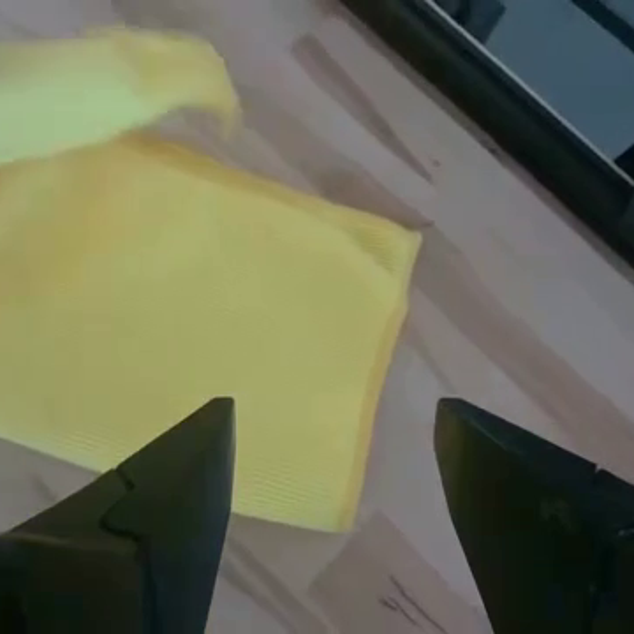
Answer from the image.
Should the gripper head right in the camera's view if it wants to get sideways closer to the black frame rail at (622, 194)?
[A] yes [B] no
=> A
For a narrow frame that holds only half the photo, right or left, which half should go in so the black frame rail at (622, 194) is included?
[A] left [B] right
=> B
